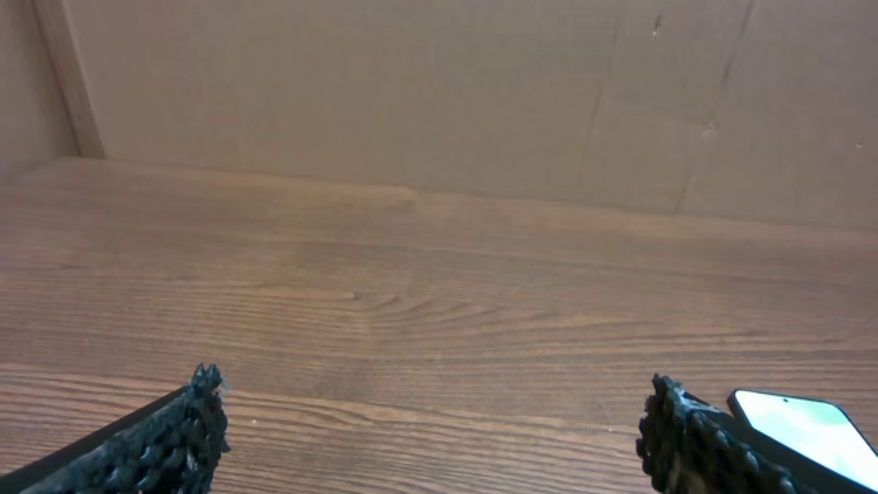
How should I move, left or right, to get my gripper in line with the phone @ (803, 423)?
right
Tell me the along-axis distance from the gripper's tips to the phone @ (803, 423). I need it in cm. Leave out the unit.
14.8
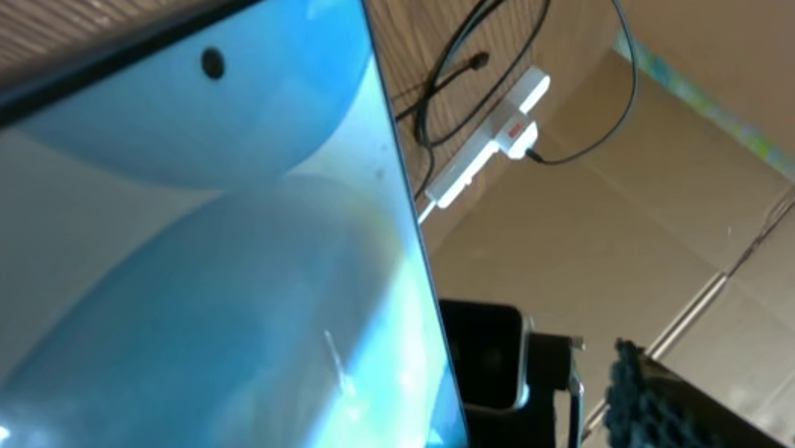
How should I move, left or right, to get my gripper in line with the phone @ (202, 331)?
left
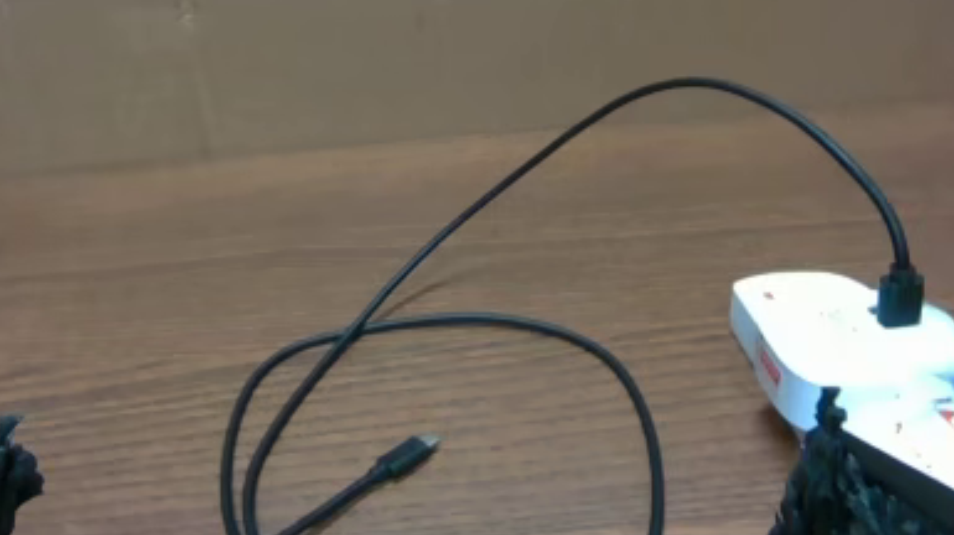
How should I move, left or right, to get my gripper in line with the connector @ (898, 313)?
right
